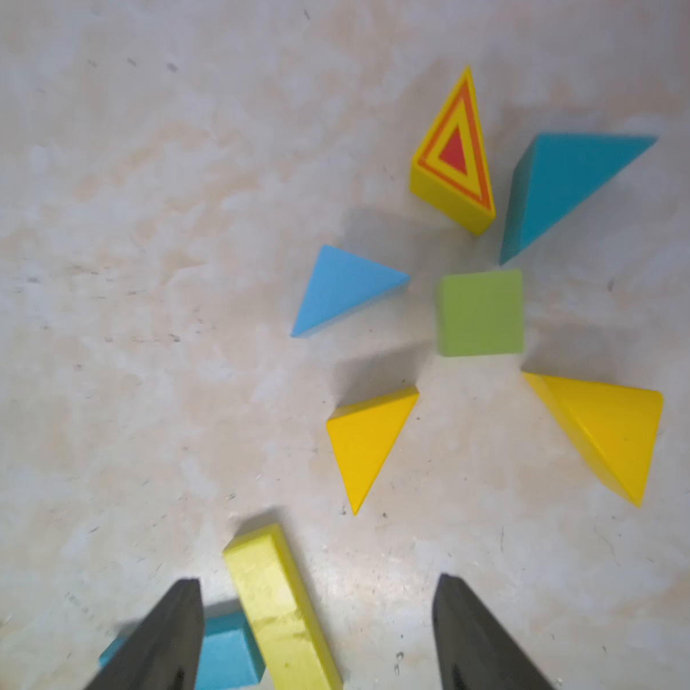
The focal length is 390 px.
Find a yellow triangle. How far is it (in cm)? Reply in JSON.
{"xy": [368, 444], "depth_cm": 16.1}
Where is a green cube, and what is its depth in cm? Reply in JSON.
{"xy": [480, 311], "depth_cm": 14.6}
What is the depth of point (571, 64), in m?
0.159
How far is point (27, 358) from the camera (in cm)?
21.9
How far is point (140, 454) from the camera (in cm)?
21.1
